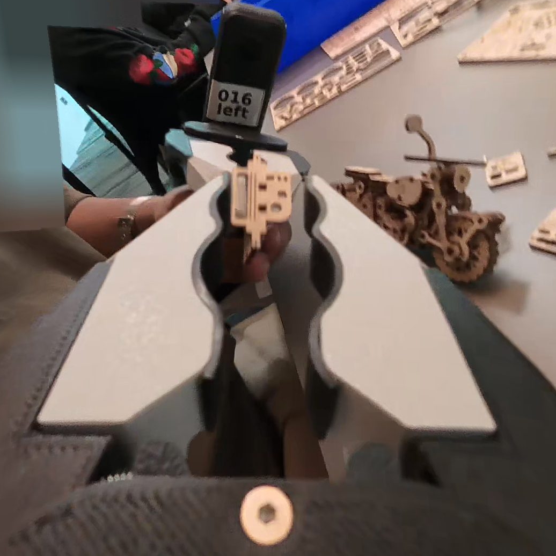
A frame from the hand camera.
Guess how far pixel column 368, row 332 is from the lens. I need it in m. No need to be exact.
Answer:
~0.08 meters
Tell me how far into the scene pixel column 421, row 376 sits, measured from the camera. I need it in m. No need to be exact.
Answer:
~0.07 meters
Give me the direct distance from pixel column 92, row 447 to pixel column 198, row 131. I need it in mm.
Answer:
~233 millimeters
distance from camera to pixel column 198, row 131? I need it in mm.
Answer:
~264 millimeters
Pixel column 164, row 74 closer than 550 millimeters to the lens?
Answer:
no
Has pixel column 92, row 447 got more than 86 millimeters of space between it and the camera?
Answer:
no
